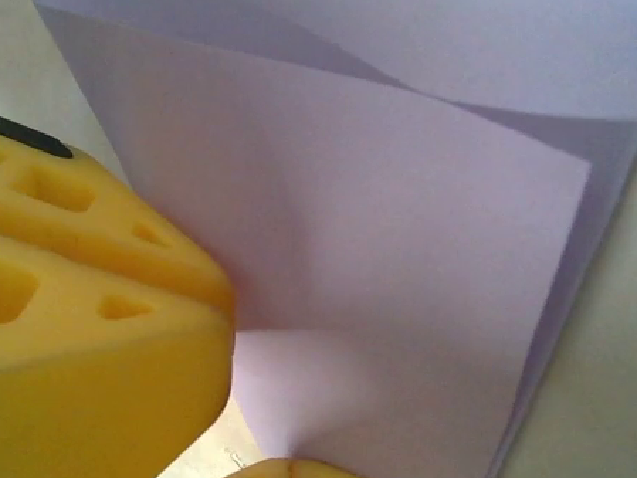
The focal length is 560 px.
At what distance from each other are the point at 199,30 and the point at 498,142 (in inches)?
2.01

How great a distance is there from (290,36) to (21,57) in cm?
8.3

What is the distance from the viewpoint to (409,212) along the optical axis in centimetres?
7.0

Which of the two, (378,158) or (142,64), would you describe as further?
(142,64)

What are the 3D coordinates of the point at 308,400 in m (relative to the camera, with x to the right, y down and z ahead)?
(-0.002, 0.025, 0.086)

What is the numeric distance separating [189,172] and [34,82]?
0.191 ft

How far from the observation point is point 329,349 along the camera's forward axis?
0.268 ft

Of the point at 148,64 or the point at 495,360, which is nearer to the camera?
the point at 495,360

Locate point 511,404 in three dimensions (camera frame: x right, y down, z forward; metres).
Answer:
(0.023, 0.020, 0.066)

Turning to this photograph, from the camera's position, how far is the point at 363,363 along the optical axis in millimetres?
78

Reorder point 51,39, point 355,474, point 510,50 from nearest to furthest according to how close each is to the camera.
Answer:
point 510,50, point 355,474, point 51,39

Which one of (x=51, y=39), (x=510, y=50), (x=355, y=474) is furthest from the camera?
(x=51, y=39)

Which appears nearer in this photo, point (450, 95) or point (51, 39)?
point (450, 95)

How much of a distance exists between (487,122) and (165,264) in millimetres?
42

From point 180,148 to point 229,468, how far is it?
0.198ft

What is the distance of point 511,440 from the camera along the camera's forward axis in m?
0.066

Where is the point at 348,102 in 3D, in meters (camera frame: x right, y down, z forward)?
(0.004, -0.017, 0.073)

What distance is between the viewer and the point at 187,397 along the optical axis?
0.064m

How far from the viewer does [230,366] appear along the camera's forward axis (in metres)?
0.071

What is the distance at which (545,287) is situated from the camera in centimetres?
6.1

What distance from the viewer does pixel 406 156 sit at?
0.069 meters

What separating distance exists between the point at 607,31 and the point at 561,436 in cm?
4.2

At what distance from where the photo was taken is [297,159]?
7.9 cm
